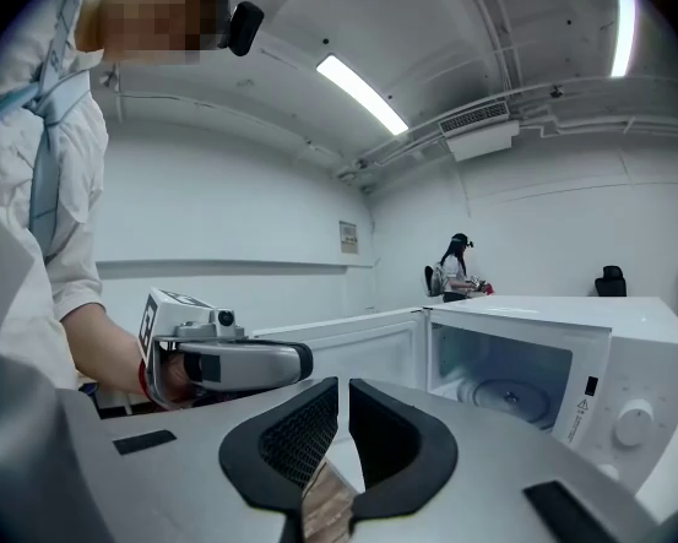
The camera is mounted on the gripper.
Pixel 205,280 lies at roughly 166 cm from the camera.
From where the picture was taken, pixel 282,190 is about 234 cm away.
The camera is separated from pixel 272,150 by 228 cm.
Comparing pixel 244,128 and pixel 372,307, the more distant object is pixel 372,307.
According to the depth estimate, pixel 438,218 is 273 cm from the camera.
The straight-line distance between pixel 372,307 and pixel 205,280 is 273 cm.
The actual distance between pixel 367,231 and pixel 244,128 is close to 258 cm.
